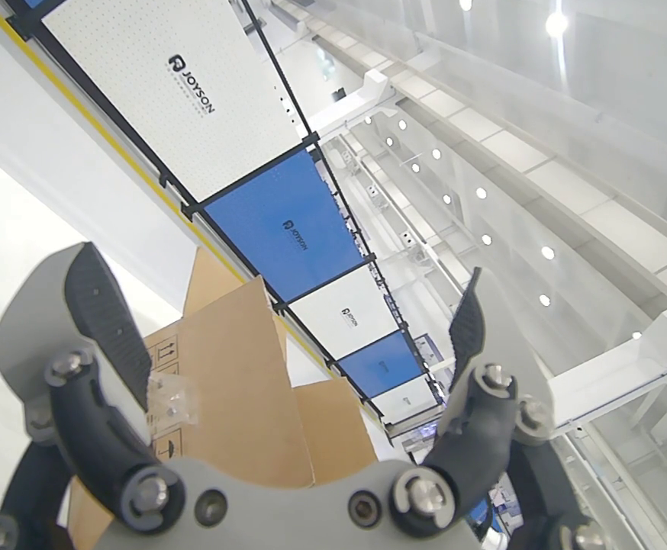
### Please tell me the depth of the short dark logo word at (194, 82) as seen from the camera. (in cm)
I'd estimate 212.2 cm.

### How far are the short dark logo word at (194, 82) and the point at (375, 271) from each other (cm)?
Close to 246.4 cm.

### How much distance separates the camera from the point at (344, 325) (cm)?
Close to 434.5 cm.

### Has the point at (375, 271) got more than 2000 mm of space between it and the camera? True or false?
true

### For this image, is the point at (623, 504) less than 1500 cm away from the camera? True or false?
true

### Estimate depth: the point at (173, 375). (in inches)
The depth is 15.6 in.

